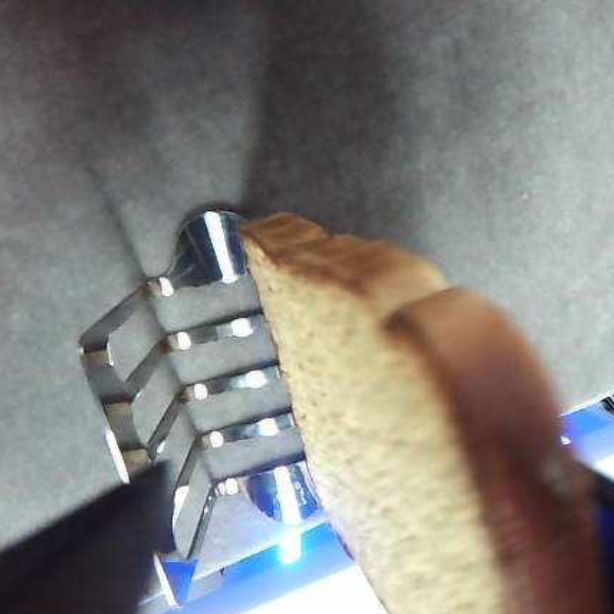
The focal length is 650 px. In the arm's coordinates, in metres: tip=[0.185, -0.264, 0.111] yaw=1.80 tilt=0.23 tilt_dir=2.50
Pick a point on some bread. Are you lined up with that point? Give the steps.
Bread: pixel (455, 495)
Spot straight below the gripper: (346, 440)
Error right in the picture ≈ 0.011 m
Error up in the picture ≈ 0.007 m (measured parallel to the ground, though from here the point appears below the landing spot)
Picture right, in the arm's axes = (cos(yaw), sin(yaw)) = (cos(1.80), sin(1.80)) = (-0.227, 0.974)
Picture up, in the arm's axes = (-sin(yaw), cos(yaw)) = (-0.974, -0.227)
Move = error right × picture right + error up × picture up = 0.011 × (-0.227, 0.974) + 0.007 × (-0.974, -0.227) = (-0.009, 0.009) m
Target = tip + move = (0.185, -0.264) + (-0.009, 0.009) = (0.176, -0.255) m
Distance to move = √((-0.009)² + 0.009²) = 0.013 m
Lined up (within 0.02 m)? 0.013 < 0.02, so yes
